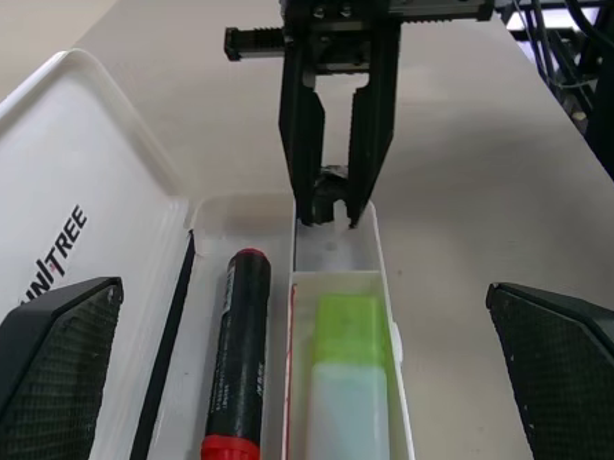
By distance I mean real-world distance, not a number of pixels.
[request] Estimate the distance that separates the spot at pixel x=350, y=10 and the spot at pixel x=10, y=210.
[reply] 12.9 centimetres.
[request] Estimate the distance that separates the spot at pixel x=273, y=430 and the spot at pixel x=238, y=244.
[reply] 10.2 centimetres.
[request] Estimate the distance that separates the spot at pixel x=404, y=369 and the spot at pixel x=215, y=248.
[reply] 10.7 centimetres.
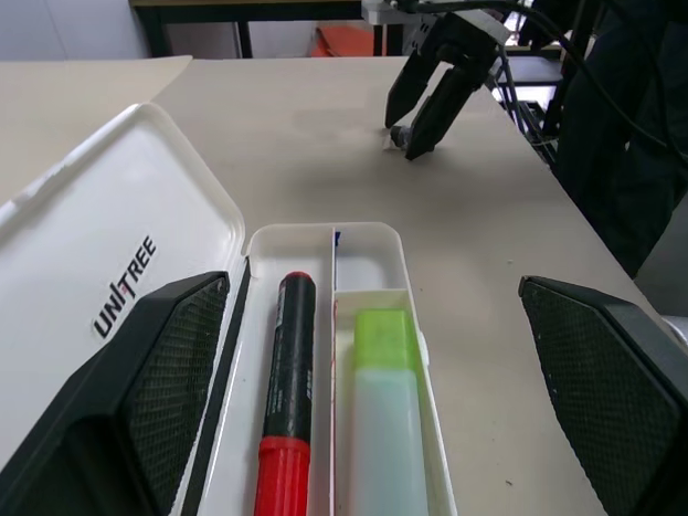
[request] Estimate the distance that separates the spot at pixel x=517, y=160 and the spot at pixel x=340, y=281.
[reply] 23.7 centimetres.
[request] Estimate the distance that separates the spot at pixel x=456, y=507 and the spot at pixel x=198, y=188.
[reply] 18.4 centimetres.
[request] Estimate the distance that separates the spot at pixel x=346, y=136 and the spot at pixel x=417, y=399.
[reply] 31.1 centimetres.
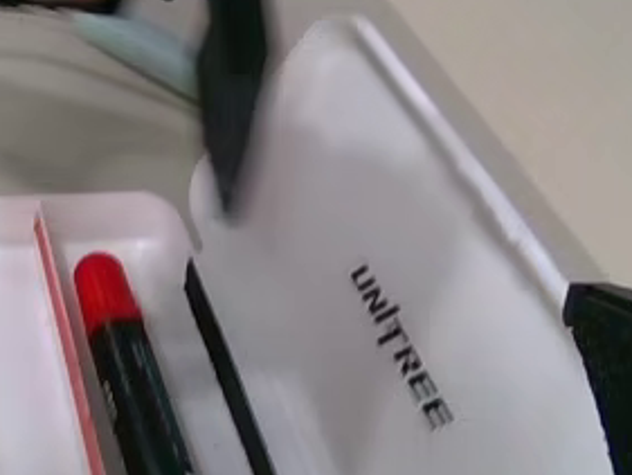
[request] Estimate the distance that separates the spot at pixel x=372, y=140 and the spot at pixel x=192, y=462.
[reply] 10.7 centimetres.
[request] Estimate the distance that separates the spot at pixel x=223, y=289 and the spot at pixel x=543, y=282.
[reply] 11.7 centimetres.
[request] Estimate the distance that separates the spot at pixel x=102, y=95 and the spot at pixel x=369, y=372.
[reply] 20.0 centimetres.
